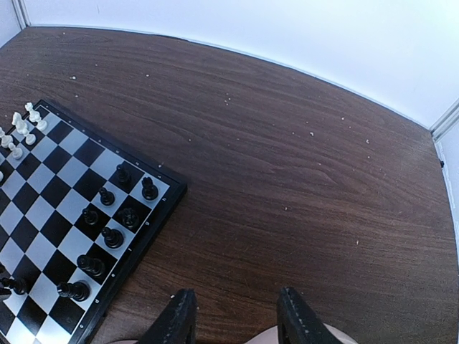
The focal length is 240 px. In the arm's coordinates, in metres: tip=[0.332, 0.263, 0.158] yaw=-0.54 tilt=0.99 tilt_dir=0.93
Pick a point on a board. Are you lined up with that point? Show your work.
Board: at (58, 177)
Where the gripper would land, going straight down: (215, 305)
Error right in the image ≈ -0.191 m
Error up in the image ≈ 0.118 m
Image right, in the arm's axes = (cos(yaw), sin(yaw)) = (cos(-0.54), sin(-0.54)) = (0.858, -0.514)
Image up, in the arm's axes = (-sin(yaw), cos(yaw)) = (0.514, 0.858)
Move = error right × image right + error up × image up = -0.191 × (0.858, -0.514) + 0.118 × (0.514, 0.858) = (-0.103, 0.199) m
New position = tip + move = (0.332, 0.263) + (-0.103, 0.199) = (0.229, 0.462) m
Distance to move = √((-0.103)² + 0.199²) = 0.224 m
Lined up (within 0.02 m)? 0.224 ≥ 0.02, so no
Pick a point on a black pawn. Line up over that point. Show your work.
Black pawn: at (113, 239)
Where the gripper would land, going straight down: (215, 305)
Error right in the image ≈ -0.100 m
Error up in the image ≈ 0.053 m
Image right, in the arm's axes = (cos(yaw), sin(yaw)) = (cos(-0.54), sin(-0.54)) = (0.858, -0.514)
Image up, in the arm's axes = (-sin(yaw), cos(yaw)) = (0.514, 0.858)
Move = error right × image right + error up × image up = -0.100 × (0.858, -0.514) + 0.053 × (0.514, 0.858) = (-0.059, 0.097) m
New position = tip + move = (0.332, 0.263) + (-0.059, 0.097) = (0.273, 0.360) m
Distance to move = √((-0.059)² + 0.097²) = 0.114 m
Lined up before moving (within 0.02 m)? 0.114 ≥ 0.02, so no
